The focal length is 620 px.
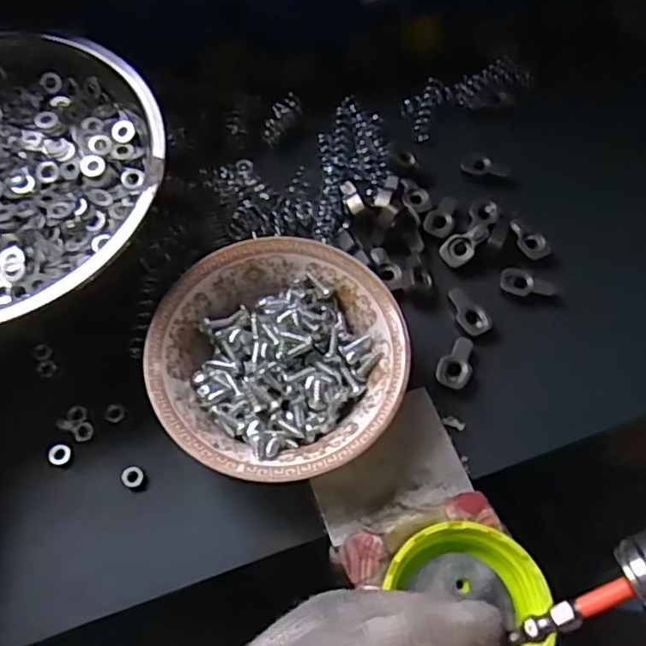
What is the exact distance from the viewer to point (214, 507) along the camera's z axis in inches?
12.15

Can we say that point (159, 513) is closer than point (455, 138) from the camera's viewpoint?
Yes

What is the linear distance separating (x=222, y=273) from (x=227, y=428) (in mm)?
79

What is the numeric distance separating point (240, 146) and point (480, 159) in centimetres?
15.1

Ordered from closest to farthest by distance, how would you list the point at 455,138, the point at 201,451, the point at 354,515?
the point at 201,451
the point at 354,515
the point at 455,138

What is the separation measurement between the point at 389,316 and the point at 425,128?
0.16 meters

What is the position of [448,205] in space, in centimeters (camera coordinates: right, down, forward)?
(7.6, -7.1, 37.4)

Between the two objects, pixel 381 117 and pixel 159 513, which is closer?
pixel 159 513

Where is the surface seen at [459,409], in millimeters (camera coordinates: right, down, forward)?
(72, 46, 326)

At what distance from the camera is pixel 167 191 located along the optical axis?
0.37 m

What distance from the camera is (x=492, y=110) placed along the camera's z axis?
40.7 cm

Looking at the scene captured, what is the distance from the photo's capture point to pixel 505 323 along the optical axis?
0.35 metres

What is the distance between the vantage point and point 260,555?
30.6 centimetres

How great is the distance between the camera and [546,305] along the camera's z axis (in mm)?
356

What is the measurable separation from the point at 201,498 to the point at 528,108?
1.041 ft

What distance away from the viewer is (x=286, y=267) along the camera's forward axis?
0.32 metres

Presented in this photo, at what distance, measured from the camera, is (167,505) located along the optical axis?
0.31 metres

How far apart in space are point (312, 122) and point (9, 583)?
0.31 meters

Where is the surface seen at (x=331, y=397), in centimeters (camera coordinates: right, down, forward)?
(0.4, 3.6, 29.5)

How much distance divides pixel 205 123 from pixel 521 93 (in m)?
0.21

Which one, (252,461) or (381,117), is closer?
(252,461)

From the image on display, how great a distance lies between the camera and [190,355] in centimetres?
30.9

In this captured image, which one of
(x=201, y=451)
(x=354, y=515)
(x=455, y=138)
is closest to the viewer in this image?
(x=201, y=451)
